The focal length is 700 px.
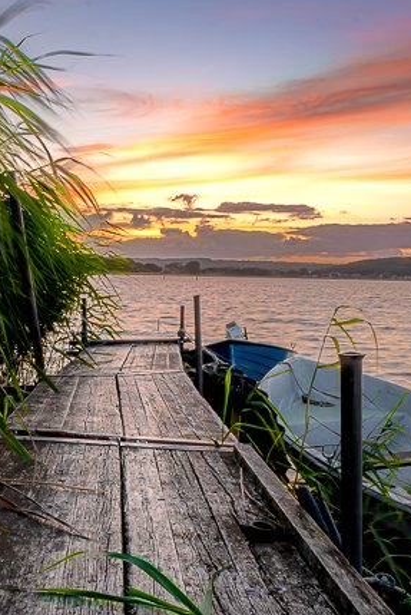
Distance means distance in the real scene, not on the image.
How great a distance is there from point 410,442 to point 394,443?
0.20 meters

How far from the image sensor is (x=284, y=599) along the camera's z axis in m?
1.66

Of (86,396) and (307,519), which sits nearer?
(307,519)

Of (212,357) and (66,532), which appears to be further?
(212,357)

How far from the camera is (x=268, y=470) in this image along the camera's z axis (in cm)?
291

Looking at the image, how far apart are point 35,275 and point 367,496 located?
3.11 m

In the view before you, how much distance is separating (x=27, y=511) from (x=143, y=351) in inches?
240

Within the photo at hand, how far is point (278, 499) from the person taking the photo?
2.48 metres

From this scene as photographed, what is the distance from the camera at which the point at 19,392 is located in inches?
131

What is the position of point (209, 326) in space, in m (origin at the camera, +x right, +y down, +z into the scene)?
(0.24, 1.13, 36.14)

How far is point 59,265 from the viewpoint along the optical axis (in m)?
4.80

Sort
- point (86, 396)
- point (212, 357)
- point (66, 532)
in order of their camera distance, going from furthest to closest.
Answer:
point (212, 357) → point (86, 396) → point (66, 532)

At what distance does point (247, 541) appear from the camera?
2106mm

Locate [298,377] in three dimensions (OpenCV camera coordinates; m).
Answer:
(1.32, 1.02, 9.86)

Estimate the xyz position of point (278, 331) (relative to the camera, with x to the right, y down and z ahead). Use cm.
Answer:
(352, 132, 3390)

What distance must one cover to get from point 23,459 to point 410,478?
4815 mm

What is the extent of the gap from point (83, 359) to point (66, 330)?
2.85ft

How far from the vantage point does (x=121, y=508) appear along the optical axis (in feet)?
7.99

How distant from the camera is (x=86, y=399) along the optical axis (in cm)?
495

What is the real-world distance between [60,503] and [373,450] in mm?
2260

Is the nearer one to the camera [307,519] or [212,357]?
[307,519]

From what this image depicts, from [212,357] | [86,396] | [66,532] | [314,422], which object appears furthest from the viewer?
[212,357]

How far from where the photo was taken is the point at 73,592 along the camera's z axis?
61.1 inches
